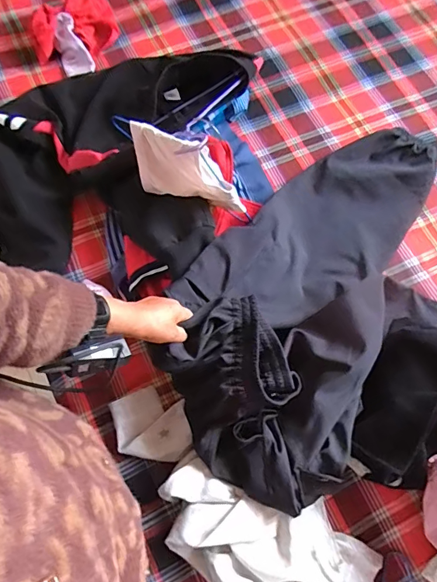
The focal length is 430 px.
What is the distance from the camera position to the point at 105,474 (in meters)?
0.425

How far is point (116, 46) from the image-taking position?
3.031 feet

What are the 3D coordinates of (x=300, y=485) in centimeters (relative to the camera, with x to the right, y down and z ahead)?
(11.3, 27.1, 60.3)

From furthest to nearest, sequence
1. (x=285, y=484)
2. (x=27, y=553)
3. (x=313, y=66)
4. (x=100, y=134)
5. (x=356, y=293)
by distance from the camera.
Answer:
(x=313, y=66) → (x=100, y=134) → (x=356, y=293) → (x=285, y=484) → (x=27, y=553)

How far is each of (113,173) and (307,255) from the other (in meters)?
0.389

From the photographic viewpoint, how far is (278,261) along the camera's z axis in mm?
743

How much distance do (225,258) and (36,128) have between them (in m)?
0.447

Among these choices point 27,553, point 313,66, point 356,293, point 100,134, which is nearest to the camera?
point 27,553

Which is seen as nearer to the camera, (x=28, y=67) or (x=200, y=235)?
(x=200, y=235)

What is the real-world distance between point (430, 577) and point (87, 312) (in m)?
0.619

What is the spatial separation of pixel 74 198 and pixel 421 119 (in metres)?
0.714

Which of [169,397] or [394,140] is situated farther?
[394,140]

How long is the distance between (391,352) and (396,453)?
0.148 metres

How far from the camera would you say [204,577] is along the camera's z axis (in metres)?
0.633

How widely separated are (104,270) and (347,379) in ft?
1.481

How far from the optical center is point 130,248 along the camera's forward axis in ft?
2.449

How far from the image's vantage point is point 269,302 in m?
0.714

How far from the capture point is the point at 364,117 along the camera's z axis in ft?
2.951

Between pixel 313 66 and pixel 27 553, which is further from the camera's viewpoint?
pixel 313 66

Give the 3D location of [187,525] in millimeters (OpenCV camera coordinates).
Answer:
(-44, 331, 608)

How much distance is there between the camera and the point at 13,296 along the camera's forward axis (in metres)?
0.386

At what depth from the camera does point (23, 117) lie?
2.608ft

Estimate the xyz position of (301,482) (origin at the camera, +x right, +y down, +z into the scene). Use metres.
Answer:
(0.115, 0.267, 0.605)
